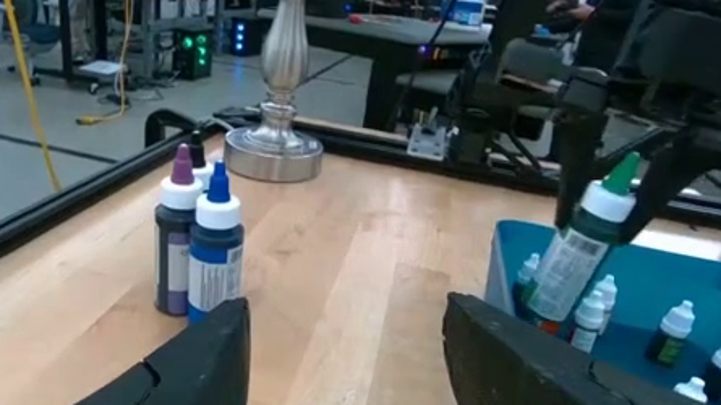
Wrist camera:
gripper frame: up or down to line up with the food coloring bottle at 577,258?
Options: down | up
down
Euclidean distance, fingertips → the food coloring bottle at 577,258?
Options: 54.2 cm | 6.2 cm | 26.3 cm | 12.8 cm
26.3 cm
